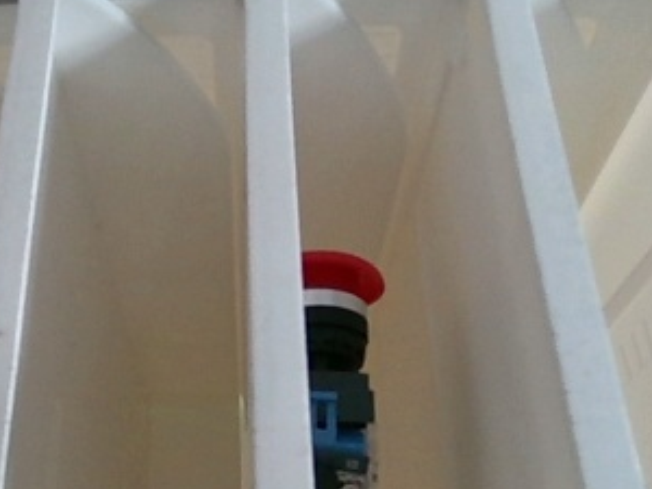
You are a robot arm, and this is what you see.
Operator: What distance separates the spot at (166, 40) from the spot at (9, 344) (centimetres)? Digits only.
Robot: 13.0
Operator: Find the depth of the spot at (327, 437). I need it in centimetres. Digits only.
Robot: 22.5
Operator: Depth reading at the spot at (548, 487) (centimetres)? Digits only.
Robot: 19.2
